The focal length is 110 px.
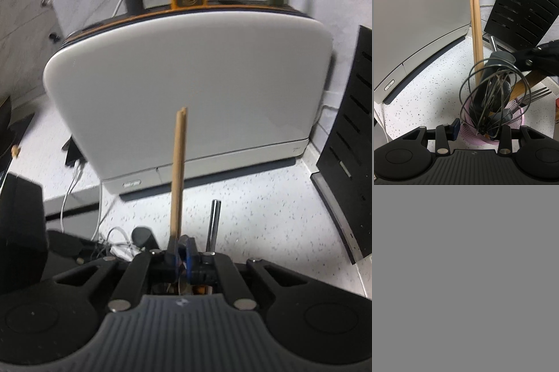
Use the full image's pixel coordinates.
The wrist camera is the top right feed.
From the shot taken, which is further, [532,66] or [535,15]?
[535,15]

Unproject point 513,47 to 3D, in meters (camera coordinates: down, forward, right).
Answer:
(-0.138, 0.276, 0.137)

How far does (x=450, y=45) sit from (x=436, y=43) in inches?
3.37

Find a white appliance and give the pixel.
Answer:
(409,35)

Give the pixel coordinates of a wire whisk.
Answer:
(488, 92)

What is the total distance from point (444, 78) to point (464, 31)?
0.198m

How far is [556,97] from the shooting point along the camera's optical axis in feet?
1.064

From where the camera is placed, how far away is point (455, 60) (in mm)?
296

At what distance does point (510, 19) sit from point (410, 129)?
1.173 ft

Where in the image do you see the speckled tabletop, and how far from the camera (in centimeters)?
(428, 99), 22.3 centimeters

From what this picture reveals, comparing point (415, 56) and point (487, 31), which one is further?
point (487, 31)

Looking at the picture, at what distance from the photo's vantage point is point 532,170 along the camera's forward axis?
0.118 ft

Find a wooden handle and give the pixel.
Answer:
[526, 84]

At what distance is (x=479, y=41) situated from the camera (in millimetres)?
96

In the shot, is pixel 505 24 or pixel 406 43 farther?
pixel 505 24

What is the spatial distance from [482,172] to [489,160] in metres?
0.011

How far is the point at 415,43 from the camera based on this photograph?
182 mm

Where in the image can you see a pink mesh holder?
(516, 118)

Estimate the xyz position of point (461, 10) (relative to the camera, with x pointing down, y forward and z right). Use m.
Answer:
(-0.225, 0.226, -0.018)

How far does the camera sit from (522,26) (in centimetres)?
21.2

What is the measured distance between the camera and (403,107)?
20.1 centimetres

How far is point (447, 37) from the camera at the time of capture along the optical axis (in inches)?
10.67

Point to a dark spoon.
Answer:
(506, 88)
